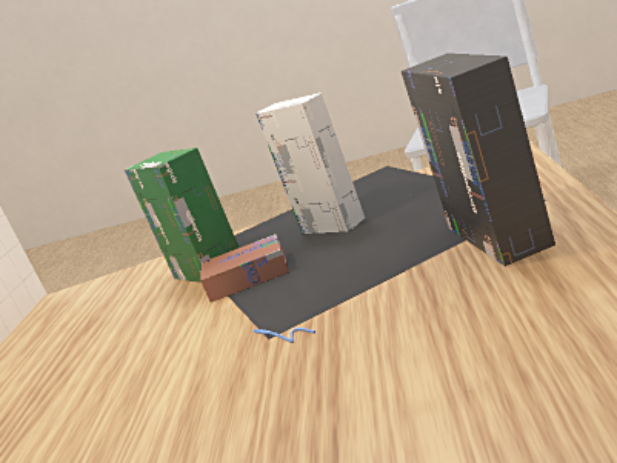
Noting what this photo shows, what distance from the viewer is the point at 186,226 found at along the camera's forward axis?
996 mm

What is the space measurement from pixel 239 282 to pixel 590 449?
22.19 inches

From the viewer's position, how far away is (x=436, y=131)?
2.593 feet

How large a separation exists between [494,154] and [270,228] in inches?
20.62

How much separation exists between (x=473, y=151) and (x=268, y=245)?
1.157ft

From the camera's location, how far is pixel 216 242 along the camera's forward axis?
1.024 metres

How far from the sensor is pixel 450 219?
0.871m

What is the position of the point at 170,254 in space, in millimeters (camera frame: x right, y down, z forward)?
(-196, 33, 1068)

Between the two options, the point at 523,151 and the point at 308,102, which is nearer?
the point at 523,151

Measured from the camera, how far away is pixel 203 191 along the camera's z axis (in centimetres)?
101.1

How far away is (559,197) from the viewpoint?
86.1cm

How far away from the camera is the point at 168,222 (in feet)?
3.356

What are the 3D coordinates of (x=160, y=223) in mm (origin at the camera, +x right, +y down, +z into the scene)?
(-203, -10, 1043)

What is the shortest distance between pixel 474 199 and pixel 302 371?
0.808 feet

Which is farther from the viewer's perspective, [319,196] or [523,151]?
[319,196]

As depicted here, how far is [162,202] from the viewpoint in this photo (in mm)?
1008
